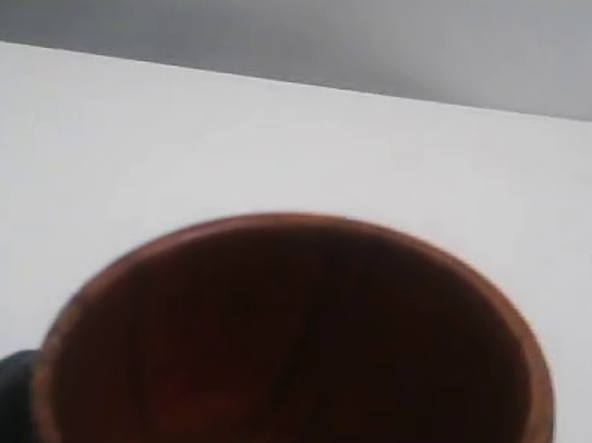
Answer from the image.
**Question:** Report the point-to-point distance between the spot at pixel (516,338) and the spot at pixel (420,379). Report lengths in centimetres.
**Answer:** 3 centimeters

**Question:** distance the spot at pixel (111,71) and the spot at pixel (382,279)
Report lengths in centimetres.
**Answer:** 31 centimeters

**Question:** How far off is the spot at pixel (577,261) from the spot at pixel (288,216) in centimetres?
**Answer:** 20 centimeters

